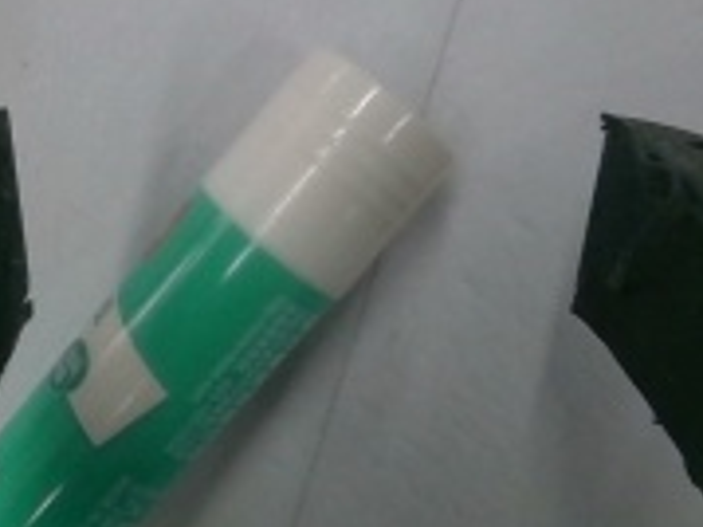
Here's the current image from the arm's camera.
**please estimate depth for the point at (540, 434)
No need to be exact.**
14 centimeters

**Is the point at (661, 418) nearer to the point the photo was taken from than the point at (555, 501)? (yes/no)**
yes

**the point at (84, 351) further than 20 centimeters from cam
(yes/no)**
no

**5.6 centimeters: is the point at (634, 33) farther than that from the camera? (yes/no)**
yes

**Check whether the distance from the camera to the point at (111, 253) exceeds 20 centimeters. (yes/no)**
no

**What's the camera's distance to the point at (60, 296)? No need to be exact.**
13 centimeters

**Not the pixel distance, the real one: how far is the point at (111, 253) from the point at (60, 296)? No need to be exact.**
1 centimeter

